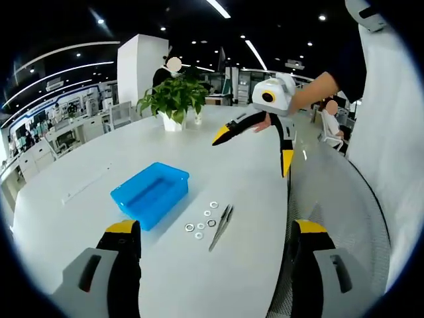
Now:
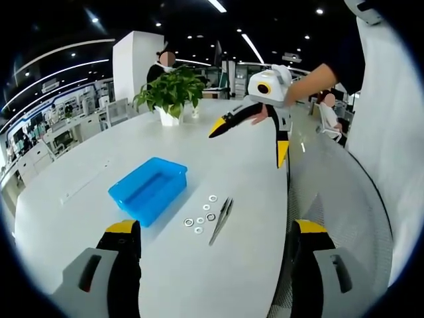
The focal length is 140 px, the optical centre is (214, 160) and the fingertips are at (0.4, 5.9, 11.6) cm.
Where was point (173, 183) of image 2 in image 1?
[175, 188]
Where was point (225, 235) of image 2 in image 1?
[225, 241]
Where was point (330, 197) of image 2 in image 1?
[330, 206]
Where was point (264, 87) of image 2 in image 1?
[268, 95]
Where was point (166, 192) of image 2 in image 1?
[168, 197]
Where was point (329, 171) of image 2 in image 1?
[330, 180]
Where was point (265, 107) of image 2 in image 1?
[269, 116]
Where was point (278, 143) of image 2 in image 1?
[283, 152]
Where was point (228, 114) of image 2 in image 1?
[231, 122]
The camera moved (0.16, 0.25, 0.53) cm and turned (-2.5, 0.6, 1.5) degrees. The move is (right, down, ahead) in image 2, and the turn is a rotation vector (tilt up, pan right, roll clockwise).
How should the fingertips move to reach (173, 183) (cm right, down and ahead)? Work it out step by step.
In image 1: (175, 188)
Lens distortion: small
With the camera's turn undone = (175, 188) rotated by (2.5, -0.6, -1.5) degrees = (174, 183)
Disparity in x = 174 - 173 = 1 px, too small to triangulate
Depth by eye ≈ 29.1 cm
Right of the camera ≈ -8.8 cm
Down from the camera ≈ 5.0 cm
From the fingertips = (right, down, depth) - fingertips = (-8.8, 5.0, 29.1) - (0.4, 5.9, 11.6) = (-9.2, -0.9, 17.5) cm
If I closed now, would that point be between the fingertips? no
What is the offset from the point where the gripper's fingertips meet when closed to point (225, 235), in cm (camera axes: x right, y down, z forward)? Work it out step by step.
In image 1: (225, 241)
Lens distortion: too large to triangulate
Depth by eye ≈ 22.8 cm
Right of the camera ≈ 2.0 cm
Down from the camera ≈ 13.8 cm
From the fingertips = (right, down, depth) - fingertips = (2.0, 13.8, 22.8) - (0.4, 5.9, 11.6) = (1.6, 7.9, 11.2) cm
If I closed now, would that point be between the fingertips? no
